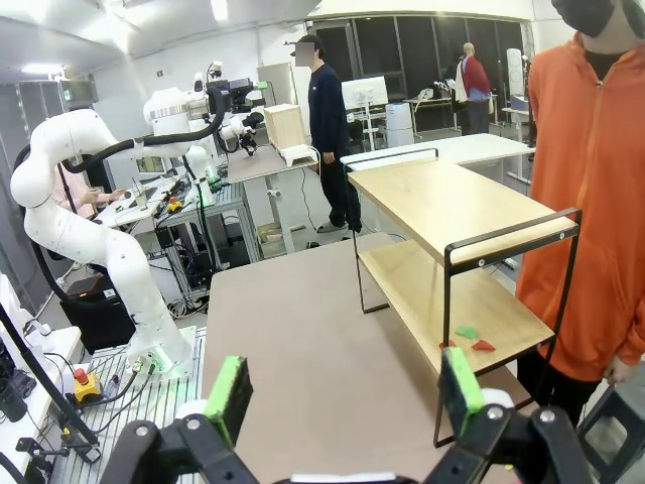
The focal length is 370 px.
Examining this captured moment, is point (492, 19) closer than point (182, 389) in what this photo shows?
No

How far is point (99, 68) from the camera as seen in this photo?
4.107 m

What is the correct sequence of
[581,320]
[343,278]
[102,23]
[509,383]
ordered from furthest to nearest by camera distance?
1. [102,23]
2. [343,278]
3. [509,383]
4. [581,320]

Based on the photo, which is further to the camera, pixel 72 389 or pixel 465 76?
pixel 465 76

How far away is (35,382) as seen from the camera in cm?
84.3

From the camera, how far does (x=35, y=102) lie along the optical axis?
3.163 m

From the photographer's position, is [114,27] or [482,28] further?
[482,28]

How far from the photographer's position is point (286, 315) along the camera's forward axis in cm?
90.9

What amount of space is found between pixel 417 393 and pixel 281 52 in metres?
4.916

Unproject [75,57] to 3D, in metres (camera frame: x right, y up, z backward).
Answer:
(-2.971, 2.436, -3.466)

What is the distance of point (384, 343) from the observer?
739 mm

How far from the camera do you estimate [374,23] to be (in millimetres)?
4412

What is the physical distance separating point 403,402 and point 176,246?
7.732 ft

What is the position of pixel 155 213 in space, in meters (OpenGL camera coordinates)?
(-1.066, 0.267, -2.348)

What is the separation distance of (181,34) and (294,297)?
4.682m

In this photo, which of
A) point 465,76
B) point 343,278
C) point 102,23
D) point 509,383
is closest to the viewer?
point 509,383

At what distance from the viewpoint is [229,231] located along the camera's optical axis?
310.0 cm

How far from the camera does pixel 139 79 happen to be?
169.57 inches

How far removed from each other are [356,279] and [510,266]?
176.4cm

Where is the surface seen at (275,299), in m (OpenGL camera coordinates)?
(-0.099, -0.128, -0.982)

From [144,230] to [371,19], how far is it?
165.08 inches

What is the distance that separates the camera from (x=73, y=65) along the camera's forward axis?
11.862 feet

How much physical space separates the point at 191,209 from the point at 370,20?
3964 mm
